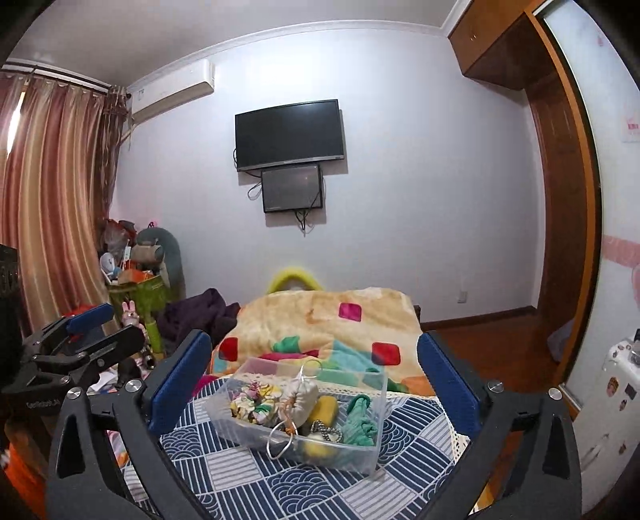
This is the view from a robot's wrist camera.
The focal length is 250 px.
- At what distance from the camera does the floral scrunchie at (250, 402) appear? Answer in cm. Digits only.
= 30.7
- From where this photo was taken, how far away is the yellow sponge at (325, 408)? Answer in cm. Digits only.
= 33.8
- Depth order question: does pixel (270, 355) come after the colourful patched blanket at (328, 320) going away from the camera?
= no
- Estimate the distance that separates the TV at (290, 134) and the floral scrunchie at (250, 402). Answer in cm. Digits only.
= 153.1
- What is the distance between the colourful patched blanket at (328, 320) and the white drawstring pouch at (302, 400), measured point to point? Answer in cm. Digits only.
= 51.8
